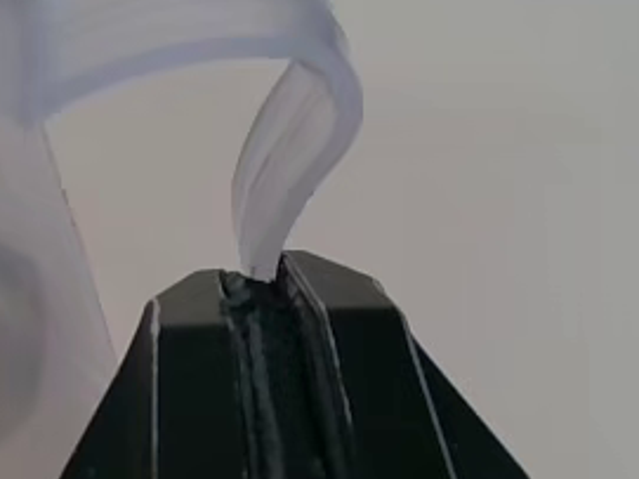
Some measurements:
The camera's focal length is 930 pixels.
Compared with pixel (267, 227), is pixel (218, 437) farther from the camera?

no

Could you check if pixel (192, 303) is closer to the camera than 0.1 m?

yes

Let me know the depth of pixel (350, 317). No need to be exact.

~0.07 m

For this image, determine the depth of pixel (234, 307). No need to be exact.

~0.08 m

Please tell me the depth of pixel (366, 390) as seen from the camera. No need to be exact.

~0.07 m

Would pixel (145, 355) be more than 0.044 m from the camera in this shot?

yes

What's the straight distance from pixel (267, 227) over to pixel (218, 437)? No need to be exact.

~0.03 m

